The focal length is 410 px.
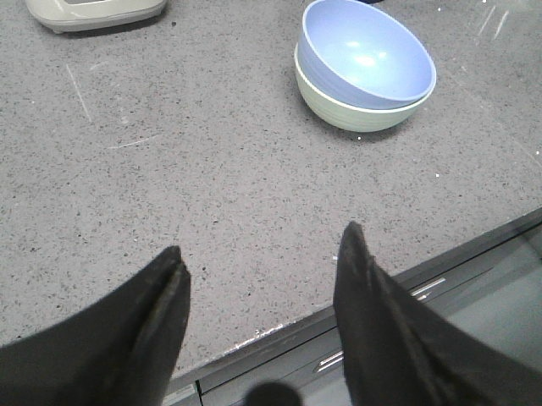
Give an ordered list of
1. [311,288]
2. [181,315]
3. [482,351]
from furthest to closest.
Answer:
1. [311,288]
2. [181,315]
3. [482,351]

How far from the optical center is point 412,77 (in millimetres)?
404

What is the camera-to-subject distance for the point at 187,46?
467 mm

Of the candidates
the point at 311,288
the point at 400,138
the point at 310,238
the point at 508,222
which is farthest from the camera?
the point at 400,138

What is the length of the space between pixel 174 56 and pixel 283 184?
0.20 meters

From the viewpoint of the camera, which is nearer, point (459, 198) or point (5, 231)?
point (5, 231)

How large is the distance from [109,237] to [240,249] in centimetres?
10.2

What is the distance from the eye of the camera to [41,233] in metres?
0.32

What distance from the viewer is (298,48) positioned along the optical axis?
37.5cm

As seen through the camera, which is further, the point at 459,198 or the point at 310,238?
the point at 459,198

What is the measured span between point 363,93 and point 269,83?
0.13 m

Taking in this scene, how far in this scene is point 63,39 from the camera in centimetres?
45.6

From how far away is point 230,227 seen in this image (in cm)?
34.1

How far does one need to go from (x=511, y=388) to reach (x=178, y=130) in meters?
0.36

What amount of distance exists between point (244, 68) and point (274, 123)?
0.276ft

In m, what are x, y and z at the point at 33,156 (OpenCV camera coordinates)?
(-0.207, -0.025, 0.364)

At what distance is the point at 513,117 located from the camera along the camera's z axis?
0.45 m

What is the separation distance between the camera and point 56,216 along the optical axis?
1.093ft

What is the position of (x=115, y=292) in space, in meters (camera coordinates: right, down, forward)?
(-0.032, 0.022, 0.087)

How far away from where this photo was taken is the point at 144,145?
381 mm

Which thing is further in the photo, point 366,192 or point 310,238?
point 366,192

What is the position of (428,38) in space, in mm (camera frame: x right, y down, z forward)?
(195, -181, 518)

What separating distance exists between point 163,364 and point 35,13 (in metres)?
0.46
